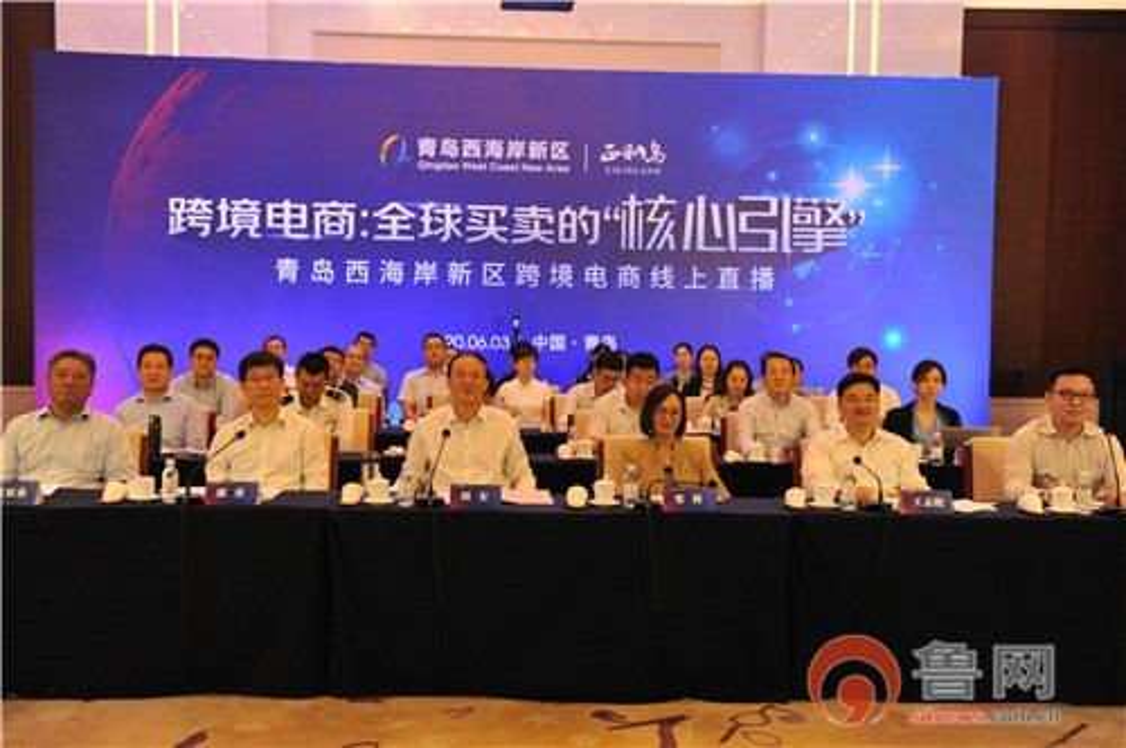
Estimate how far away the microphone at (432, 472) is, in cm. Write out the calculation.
Opposite edges: (443, 428), (433, 506)
Real size across the line of sight ~ 31.7 cm
Size in the image = sqrt((443 - 433)**2 + (506 - 428)**2) = 79 px
Focal length ~ 1400 px
Distance = focal length * real size / size in the image = 1400 * 31.7 / 79 = 561.8 cm
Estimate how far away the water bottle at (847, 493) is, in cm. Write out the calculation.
Opposite edges: (848, 476), (847, 510)
Real size across the line of sight ~ 13.5 cm
Size in the image = sqrt((848 - 847)**2 + (510 - 476)**2) = 34 px
Distance = focal length * real size / size in the image = 1400 * 13.5 / 34 = 555.9 cm
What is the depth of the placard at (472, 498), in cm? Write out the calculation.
Opposite edges: (449, 497), (501, 497)
Real size across the line of sight ~ 20.5 cm
Size in the image = 501 - 449 = 52 px
Distance = focal length * real size / size in the image = 1400 * 20.5 / 52 = 551.9 cm
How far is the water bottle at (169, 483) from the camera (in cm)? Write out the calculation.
Opposite edges: (172, 458), (168, 503)
Real size across the line of sight ~ 18.0 cm
Size in the image = sqrt((172 - 168)**2 + (503 - 458)**2) = 45 px
Distance = focal length * real size / size in the image = 1400 * 18.0 / 45 = 560.0 cm
